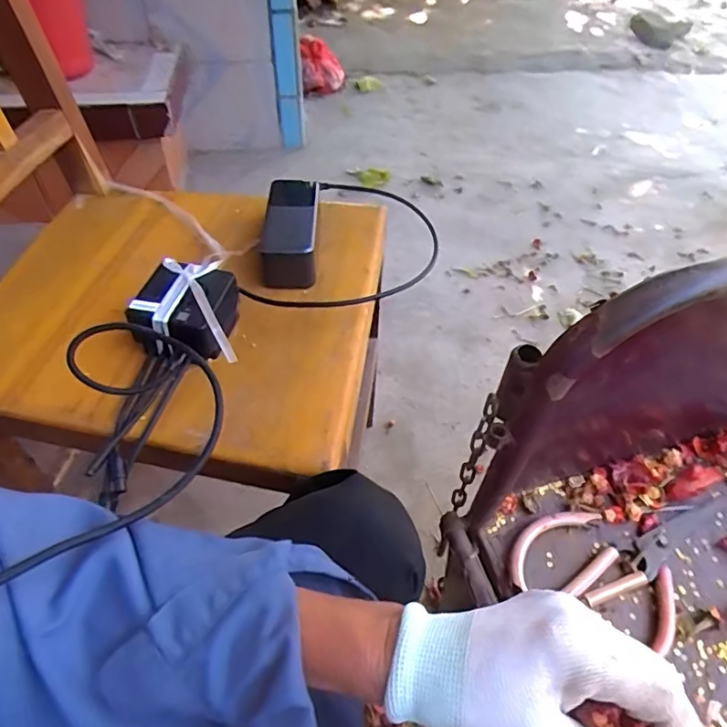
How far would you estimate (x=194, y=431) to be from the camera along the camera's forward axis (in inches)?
17.63

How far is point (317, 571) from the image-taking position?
0.33 metres

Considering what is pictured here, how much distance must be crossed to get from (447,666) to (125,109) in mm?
1252

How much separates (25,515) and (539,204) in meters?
1.41

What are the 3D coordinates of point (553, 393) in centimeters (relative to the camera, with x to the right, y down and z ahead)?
(10.0, 1.6, 28.3)

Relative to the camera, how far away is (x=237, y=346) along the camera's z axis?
1.671 ft

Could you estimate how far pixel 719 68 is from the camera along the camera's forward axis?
6.678 feet

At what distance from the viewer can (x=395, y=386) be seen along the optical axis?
101.2 cm

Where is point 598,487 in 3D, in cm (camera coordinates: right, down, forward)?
(18.5, 9.7, 42.3)

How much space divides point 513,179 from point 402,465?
3.244 ft

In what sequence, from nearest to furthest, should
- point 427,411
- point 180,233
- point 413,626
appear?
1. point 413,626
2. point 180,233
3. point 427,411

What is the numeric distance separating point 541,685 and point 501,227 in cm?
129.1

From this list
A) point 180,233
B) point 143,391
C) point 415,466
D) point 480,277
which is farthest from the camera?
point 480,277

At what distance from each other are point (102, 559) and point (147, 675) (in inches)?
2.60

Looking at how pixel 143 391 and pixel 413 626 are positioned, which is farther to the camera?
pixel 143 391

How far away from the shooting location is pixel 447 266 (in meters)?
1.28

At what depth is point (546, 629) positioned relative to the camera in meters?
0.23

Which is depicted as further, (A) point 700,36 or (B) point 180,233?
(A) point 700,36

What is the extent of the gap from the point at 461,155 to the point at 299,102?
0.49 m

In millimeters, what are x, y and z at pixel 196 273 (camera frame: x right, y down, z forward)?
(-156, -84, 503)

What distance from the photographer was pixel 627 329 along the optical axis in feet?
0.85

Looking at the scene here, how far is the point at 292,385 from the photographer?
48.0 cm
